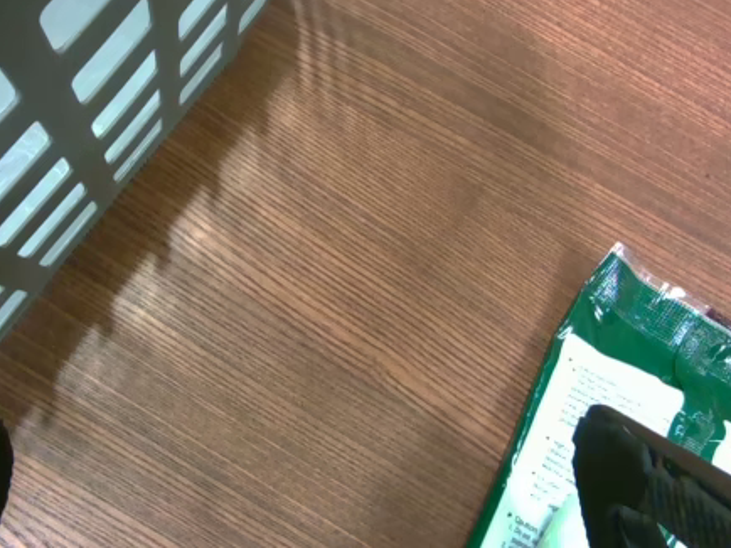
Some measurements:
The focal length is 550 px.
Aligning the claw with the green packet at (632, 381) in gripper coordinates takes 14 centimeters right and 8 centimeters down.
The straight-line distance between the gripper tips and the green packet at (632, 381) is 19 centimeters.
